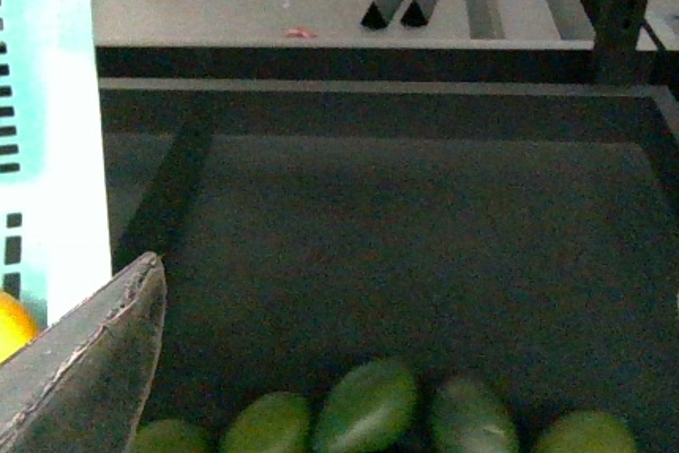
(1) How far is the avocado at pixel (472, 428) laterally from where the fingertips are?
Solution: 62 millimetres right
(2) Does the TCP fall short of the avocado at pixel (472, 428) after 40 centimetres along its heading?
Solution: no
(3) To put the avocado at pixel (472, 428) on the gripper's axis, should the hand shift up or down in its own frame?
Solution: down
